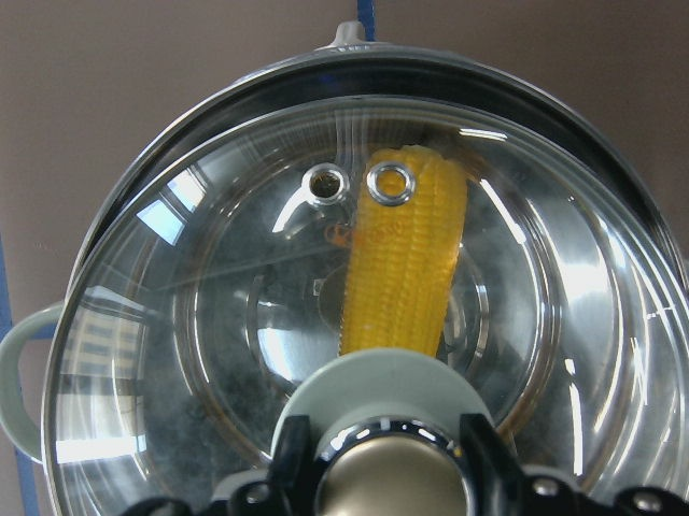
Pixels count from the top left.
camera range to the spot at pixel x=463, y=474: 12.6 cm
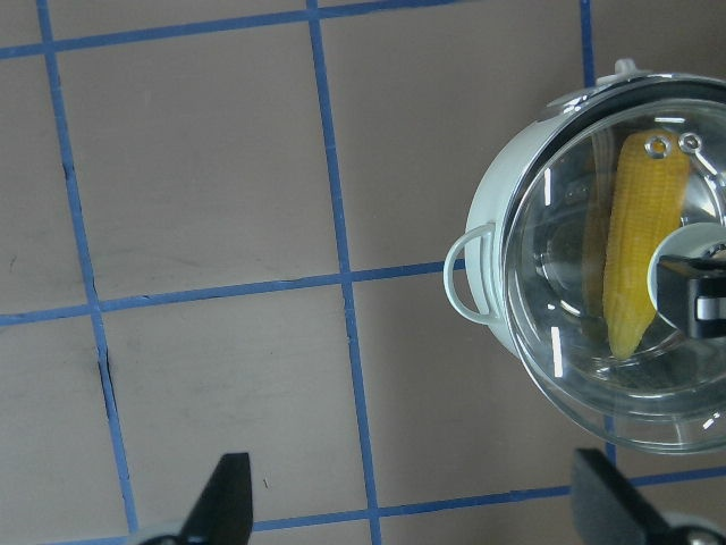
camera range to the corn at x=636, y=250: 40.1 cm
